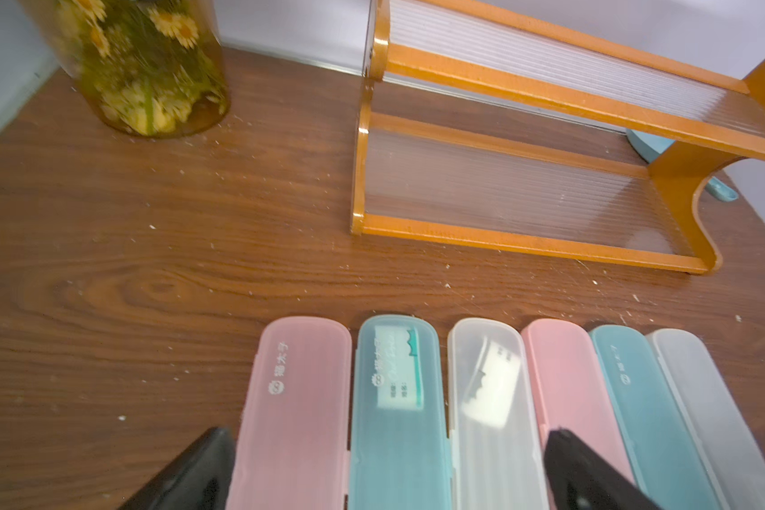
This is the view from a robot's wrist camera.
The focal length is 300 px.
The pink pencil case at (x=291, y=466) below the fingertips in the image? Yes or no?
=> Yes.
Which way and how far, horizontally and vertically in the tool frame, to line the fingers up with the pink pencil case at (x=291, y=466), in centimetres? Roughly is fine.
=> 7 centimetres to the left, 12 centimetres down.
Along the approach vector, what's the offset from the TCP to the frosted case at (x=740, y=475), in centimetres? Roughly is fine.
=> 11 centimetres.
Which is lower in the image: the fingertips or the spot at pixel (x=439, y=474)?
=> The spot at pixel (x=439, y=474).
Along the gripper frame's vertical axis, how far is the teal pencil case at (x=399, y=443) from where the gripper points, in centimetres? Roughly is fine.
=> 13 centimetres down.
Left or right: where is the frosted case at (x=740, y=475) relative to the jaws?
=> Right.
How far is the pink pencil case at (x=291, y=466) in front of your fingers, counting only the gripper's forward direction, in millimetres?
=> 66 millimetres.
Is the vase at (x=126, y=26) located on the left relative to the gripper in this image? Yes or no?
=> Yes.
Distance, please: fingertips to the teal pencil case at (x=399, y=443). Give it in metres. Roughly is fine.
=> 0.16 metres.
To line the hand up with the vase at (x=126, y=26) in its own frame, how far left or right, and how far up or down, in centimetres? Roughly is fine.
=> 24 centimetres to the left, 14 centimetres up.
